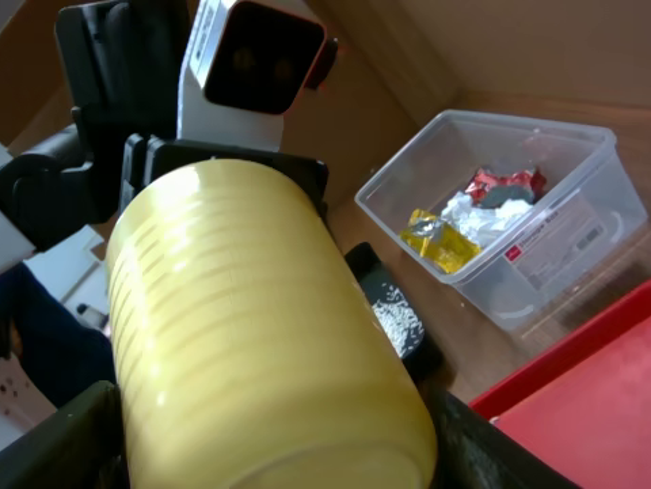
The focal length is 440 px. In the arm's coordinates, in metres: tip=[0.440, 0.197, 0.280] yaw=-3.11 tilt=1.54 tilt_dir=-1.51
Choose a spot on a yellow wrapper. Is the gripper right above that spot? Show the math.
Yellow wrapper: pixel (430, 237)
Going straight down, the gripper lands at: (267, 405)
Gap right in the picture ≈ 0.033 m
Gap up in the picture ≈ 0.377 m
Picture right, in the arm's axes = (cos(yaw), sin(yaw)) = (cos(-3.11), sin(-3.11)) = (-1.000, -0.032)
Picture up, in the arm's axes = (-sin(yaw), cos(yaw)) = (0.032, -1.000)
Move = gap right · picture right + gap up · picture up = 0.033 · (-1.000, -0.032) + 0.377 · (0.032, -1.000) = (-0.021, -0.378) m
New position = tip + move = (0.440, 0.197) + (-0.021, -0.378) = (0.419, -0.181) m
Distance to move = √((-0.021)² + (-0.378)²) = 0.379 m
Lined up (within 0.02 m)? 0.379 ≥ 0.02, so no
